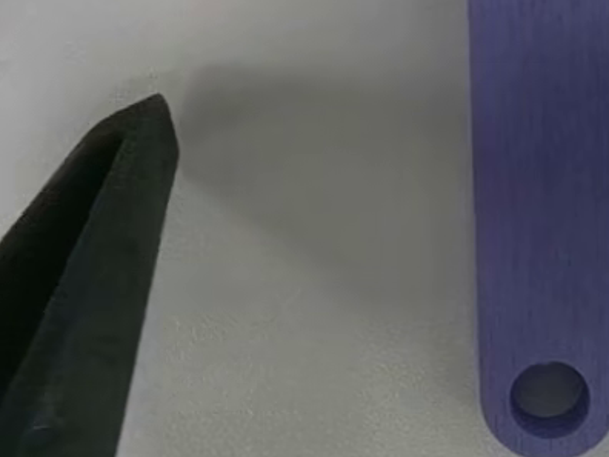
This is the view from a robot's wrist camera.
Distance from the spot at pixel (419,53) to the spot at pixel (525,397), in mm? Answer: 46 mm
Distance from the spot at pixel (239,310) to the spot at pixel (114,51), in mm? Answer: 38 mm
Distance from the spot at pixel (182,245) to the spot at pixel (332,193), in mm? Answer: 21 mm
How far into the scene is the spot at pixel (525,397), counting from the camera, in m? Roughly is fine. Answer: 0.13 m
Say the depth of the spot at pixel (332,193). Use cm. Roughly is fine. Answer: 13 cm
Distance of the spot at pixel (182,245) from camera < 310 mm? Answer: Yes
